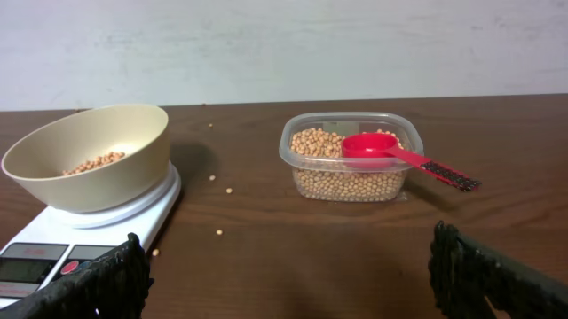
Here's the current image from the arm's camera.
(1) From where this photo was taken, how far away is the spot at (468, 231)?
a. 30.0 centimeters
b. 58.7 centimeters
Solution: a
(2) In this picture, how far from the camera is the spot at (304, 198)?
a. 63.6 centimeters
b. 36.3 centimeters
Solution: b
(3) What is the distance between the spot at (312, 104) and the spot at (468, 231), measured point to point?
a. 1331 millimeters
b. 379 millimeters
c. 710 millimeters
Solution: b
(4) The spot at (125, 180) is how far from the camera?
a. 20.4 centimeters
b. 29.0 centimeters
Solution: b
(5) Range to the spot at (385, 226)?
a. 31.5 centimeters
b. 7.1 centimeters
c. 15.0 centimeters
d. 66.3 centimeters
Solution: a
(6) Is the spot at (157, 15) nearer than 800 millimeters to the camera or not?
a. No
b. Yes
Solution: b
